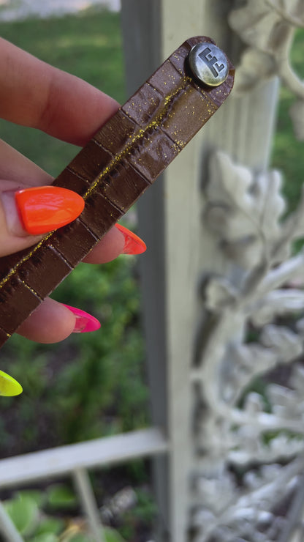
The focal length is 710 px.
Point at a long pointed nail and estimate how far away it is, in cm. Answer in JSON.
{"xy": [47, 208], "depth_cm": 19.9}
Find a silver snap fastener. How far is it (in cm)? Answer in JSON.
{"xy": [208, 64], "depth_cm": 20.4}
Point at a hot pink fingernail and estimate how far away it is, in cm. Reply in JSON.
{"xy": [83, 321], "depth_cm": 24.3}
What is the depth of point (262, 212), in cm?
26.8
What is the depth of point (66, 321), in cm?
23.8
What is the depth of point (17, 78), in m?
0.231
